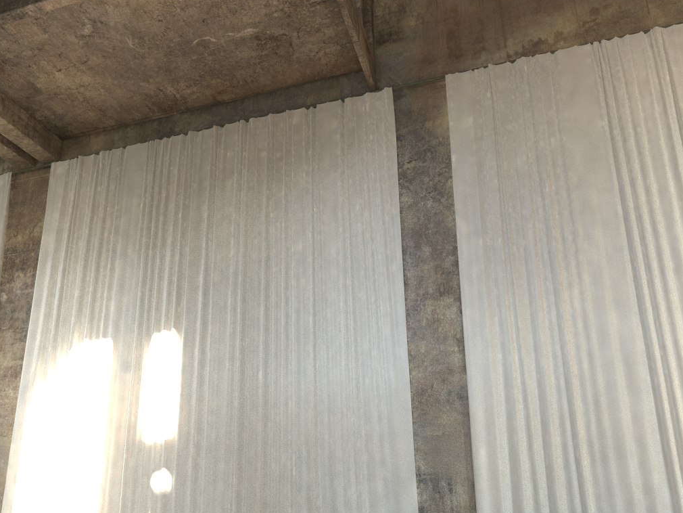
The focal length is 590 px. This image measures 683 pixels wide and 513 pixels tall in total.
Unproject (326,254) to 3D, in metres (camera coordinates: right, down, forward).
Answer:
(-0.27, -0.02, 10.59)

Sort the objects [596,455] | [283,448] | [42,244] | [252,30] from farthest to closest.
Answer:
[42,244]
[252,30]
[283,448]
[596,455]

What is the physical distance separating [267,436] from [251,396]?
0.75 metres

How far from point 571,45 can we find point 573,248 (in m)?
3.92

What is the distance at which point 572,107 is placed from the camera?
10308 millimetres

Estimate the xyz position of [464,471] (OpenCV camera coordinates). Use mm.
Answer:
(1860, 3215, 8608)

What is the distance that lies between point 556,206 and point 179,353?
6.98 metres

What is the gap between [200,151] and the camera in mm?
12345

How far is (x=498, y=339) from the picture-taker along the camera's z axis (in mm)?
9173

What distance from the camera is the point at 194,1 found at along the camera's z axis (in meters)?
10.6

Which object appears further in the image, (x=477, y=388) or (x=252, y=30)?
(x=252, y=30)

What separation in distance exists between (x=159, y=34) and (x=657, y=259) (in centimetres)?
917

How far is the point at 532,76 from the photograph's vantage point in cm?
1075

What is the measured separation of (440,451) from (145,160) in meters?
8.42

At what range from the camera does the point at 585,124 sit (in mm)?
10124

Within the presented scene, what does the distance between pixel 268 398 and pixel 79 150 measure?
24.9ft

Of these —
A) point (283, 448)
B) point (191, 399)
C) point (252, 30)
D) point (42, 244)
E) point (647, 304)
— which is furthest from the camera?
point (42, 244)

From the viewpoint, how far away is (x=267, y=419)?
31.9 ft

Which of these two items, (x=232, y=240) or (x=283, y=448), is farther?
(x=232, y=240)

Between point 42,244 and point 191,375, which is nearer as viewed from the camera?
point 191,375

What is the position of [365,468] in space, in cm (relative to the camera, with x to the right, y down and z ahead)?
(38, 329, 891)

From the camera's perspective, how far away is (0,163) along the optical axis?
14.3 meters

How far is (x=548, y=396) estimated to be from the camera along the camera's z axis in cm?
850
